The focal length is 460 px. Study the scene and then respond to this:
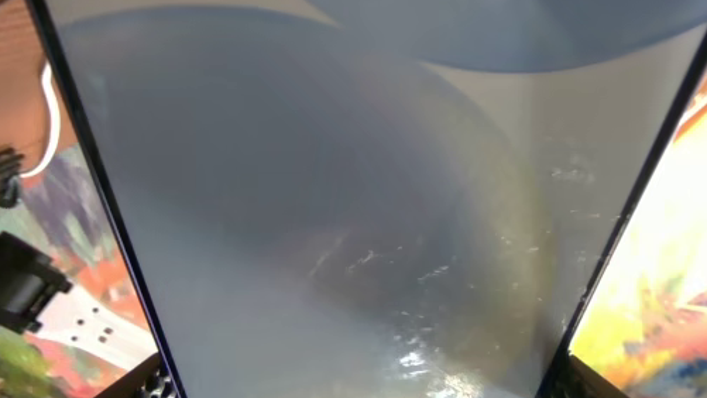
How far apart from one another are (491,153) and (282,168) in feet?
0.101

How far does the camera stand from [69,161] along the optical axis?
3.381ft

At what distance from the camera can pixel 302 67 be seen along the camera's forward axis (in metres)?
0.061

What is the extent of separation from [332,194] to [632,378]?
1.390 m

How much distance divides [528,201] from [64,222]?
126.6cm

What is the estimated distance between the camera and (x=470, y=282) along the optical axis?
7.9 centimetres

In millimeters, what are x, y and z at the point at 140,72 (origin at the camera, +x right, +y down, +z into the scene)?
(-28, -16, 60)

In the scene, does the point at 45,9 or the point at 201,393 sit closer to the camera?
the point at 45,9

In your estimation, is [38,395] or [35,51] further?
[38,395]

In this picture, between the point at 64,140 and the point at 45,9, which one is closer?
the point at 45,9

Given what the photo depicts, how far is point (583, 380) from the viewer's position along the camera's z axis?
7.8cm

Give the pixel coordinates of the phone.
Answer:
[349, 216]

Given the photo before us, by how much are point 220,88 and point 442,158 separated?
3.3 centimetres

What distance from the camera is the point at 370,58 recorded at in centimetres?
6.1

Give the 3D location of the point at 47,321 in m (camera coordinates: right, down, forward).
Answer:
(-0.305, 0.121, 0.446)

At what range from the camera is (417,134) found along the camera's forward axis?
6.6 cm

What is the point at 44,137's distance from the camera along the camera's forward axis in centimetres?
63.6

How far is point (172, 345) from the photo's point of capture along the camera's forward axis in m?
0.084
